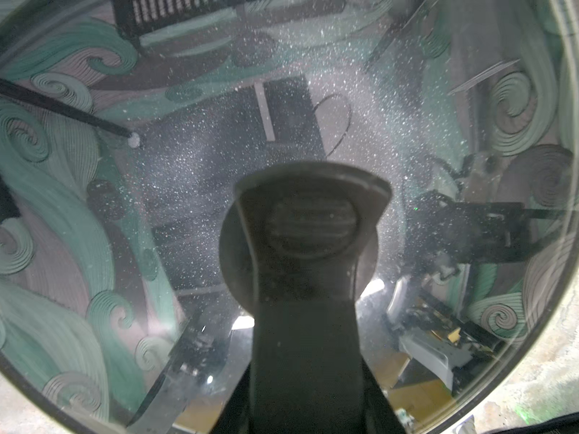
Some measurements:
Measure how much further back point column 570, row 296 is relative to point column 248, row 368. 14.4 cm
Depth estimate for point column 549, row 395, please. 25.1 cm
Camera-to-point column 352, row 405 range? 6.4 cm
